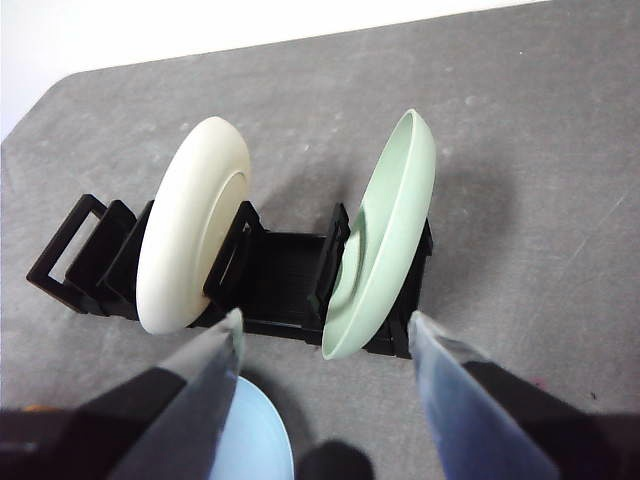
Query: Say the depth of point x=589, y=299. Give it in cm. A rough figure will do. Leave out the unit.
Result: 36
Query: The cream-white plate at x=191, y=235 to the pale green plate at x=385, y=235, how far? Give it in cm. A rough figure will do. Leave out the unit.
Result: 15
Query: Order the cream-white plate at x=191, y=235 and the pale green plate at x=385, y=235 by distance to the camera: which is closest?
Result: pale green plate
